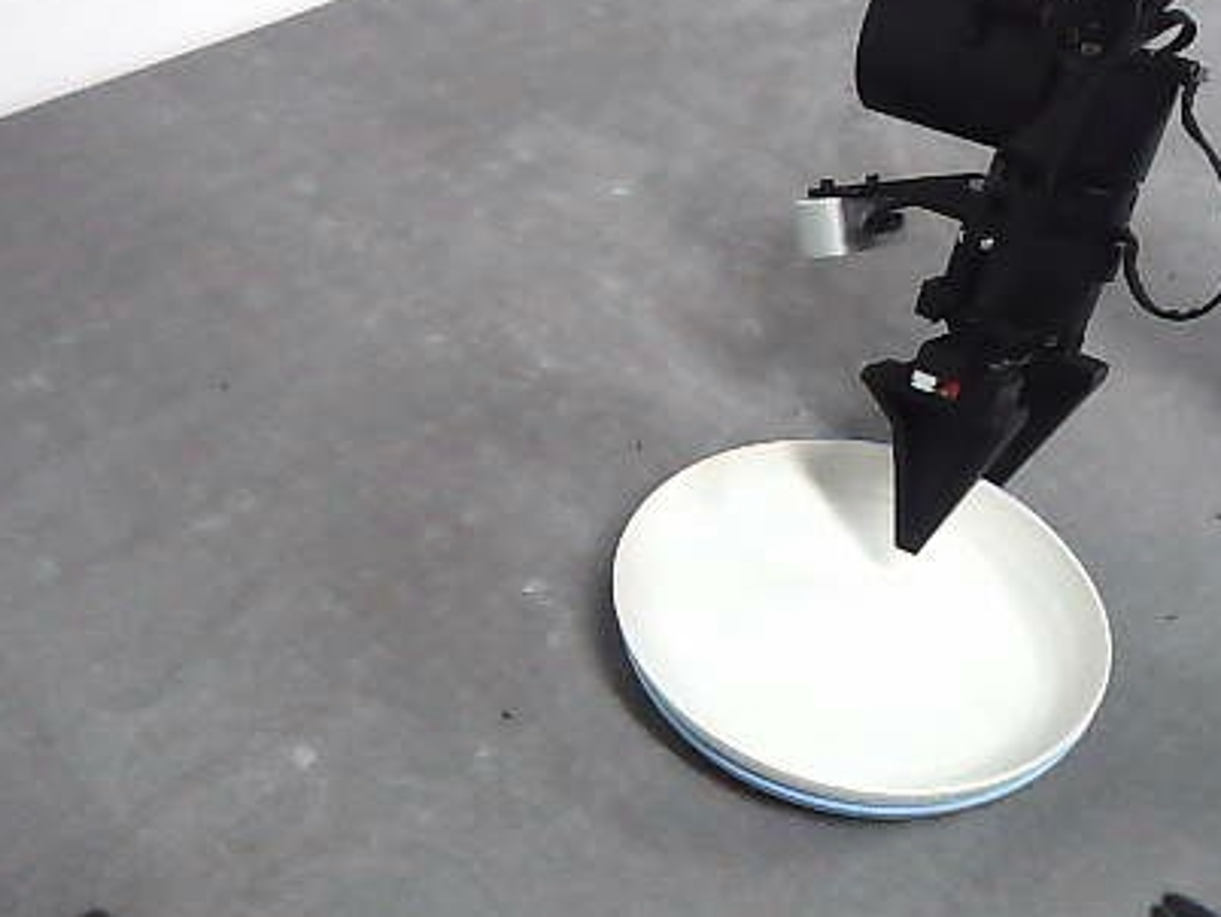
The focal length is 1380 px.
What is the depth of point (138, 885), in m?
0.49
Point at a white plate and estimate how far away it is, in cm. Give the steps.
Pixel: (867, 678)
Opposite edges: (620, 544), (1091, 714)
Apparent span = sqrt((1091 - 620)^2 + (714 - 544)^2) = 501 px
Physical span: about 19.9 cm
Distance = focal length * physical span / apparent span = 1380 * 19.9 / 501 = 54.8 cm
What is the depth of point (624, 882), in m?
0.50
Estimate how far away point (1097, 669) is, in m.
0.55
